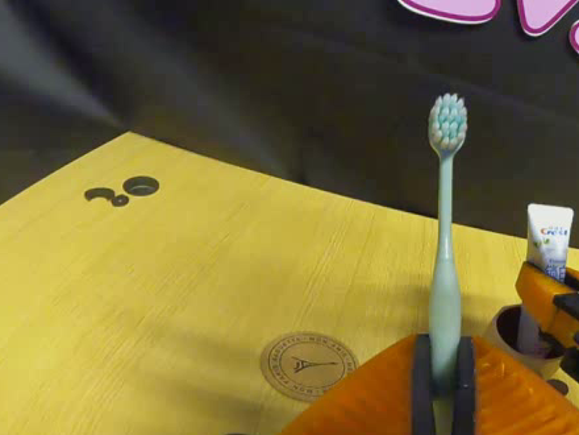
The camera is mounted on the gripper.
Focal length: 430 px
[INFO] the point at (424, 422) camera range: 9 cm
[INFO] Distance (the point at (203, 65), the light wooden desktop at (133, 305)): 37 cm
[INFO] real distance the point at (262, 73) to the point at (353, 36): 14 cm
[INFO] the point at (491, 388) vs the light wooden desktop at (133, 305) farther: The light wooden desktop at (133, 305)
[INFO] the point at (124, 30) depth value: 55 cm
